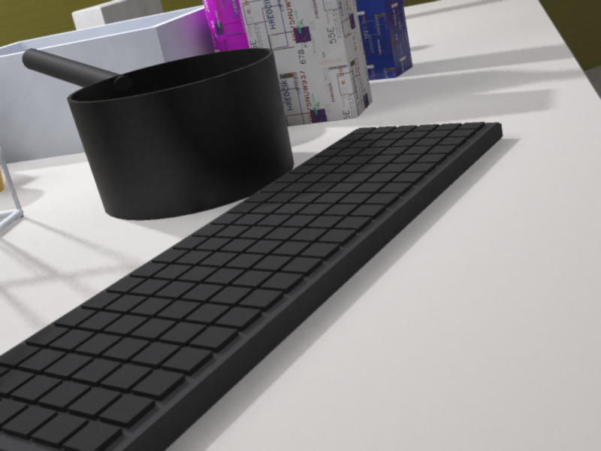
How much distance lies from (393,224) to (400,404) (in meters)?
0.17

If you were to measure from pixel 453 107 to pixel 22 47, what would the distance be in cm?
63.3

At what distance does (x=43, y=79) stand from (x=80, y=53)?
56mm

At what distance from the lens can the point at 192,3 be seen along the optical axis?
3.34 metres

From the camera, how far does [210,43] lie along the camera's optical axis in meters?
0.95

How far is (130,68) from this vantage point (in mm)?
832

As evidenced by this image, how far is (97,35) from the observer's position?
1.03 metres

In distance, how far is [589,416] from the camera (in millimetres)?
276

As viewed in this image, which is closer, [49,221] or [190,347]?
[190,347]

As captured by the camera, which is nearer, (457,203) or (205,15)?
(457,203)

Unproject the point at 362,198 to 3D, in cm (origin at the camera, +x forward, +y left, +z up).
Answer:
(49.3, -3.9, 1.7)

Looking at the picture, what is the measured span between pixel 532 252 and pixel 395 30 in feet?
1.85

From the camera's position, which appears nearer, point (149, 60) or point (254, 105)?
point (254, 105)

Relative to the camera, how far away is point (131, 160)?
22.84 inches

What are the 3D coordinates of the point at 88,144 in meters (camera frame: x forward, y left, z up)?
(0.604, 0.164, 0.062)

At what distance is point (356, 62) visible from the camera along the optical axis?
77.9cm

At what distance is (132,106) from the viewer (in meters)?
0.56

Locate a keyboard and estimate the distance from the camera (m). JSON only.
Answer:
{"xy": [224, 295], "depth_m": 0.397}
